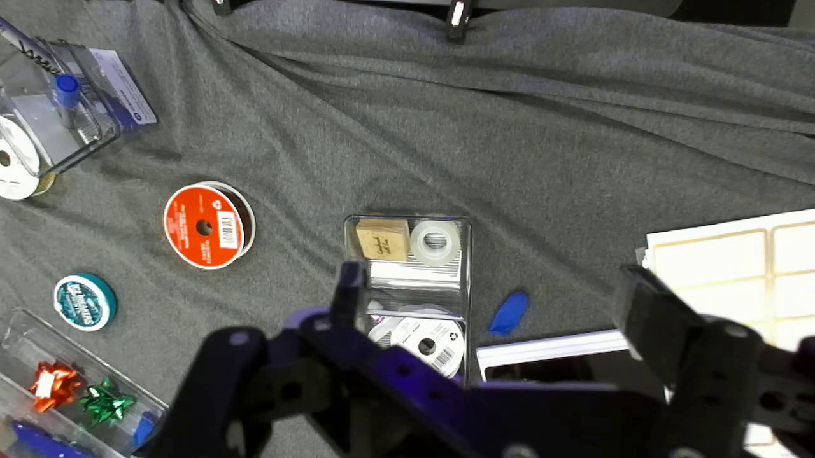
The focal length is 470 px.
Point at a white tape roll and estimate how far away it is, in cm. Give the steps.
Position in the image: (434, 256)
Edge pixels: (411, 243), (460, 243)
Apparent size = 460 − 411 = 49 px
Physical size ≈ 5.3 cm
Depth = focal length × physical size / apparent size = 470 × 5.3 / 49 = 50.8 cm
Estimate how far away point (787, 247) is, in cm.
45.8
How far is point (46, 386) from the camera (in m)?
0.61
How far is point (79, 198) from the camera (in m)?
0.58
